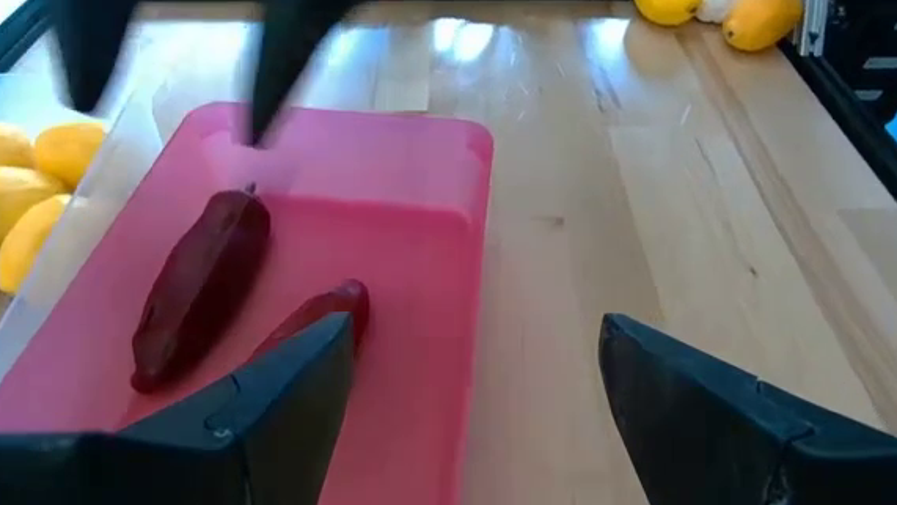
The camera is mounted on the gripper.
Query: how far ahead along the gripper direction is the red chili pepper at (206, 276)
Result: about 0.153 meters
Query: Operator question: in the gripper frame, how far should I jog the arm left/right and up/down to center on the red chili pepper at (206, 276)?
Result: 0.132 meters left, 0.052 meters down
